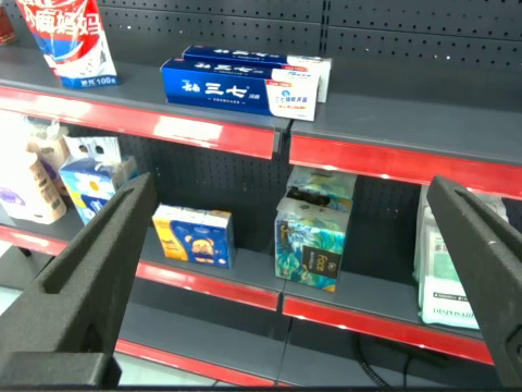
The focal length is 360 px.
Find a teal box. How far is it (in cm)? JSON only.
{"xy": [309, 224], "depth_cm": 64.9}
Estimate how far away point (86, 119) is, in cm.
55.9
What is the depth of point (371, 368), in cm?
99.6
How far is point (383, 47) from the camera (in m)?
0.659
